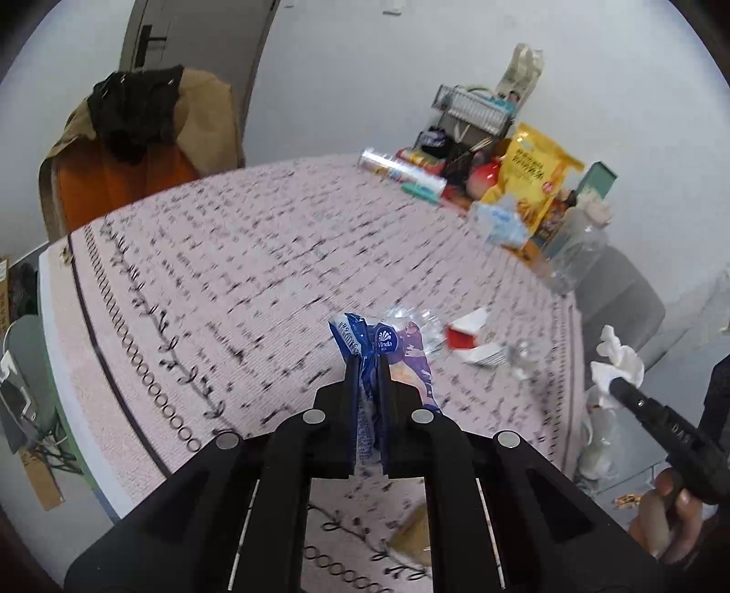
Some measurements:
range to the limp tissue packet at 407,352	14 cm
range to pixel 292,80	118 cm
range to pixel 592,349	62 cm
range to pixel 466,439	6 cm
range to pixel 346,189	49 cm
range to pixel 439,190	59 cm
